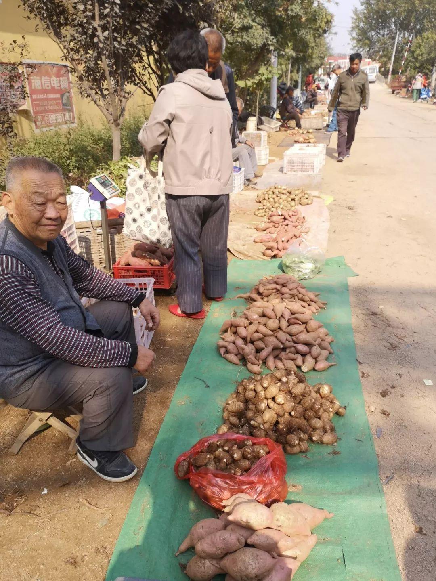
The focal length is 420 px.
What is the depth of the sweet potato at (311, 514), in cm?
182.8
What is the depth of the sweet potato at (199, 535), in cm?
171.2
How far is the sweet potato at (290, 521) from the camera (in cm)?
171.4
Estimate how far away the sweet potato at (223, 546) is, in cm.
159.8
